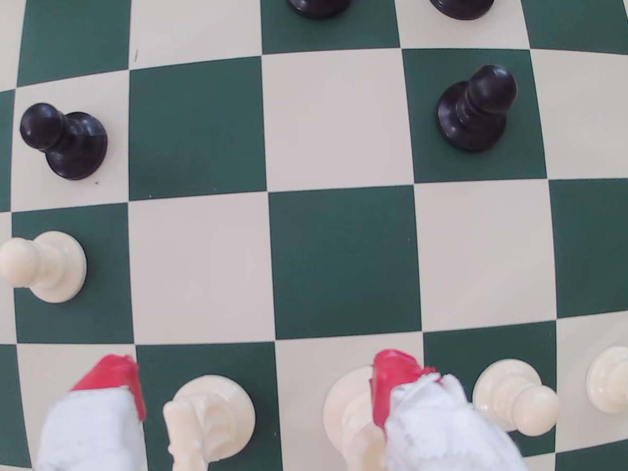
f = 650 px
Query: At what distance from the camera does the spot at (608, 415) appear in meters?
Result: 0.156
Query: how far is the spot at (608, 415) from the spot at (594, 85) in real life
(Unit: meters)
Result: 0.094
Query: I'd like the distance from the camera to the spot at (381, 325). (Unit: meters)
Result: 0.160
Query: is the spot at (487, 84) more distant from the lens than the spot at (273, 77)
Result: No
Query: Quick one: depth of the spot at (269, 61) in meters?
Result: 0.165
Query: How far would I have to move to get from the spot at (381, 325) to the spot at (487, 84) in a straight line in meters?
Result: 0.065
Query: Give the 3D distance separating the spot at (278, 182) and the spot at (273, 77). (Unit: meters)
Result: 0.028
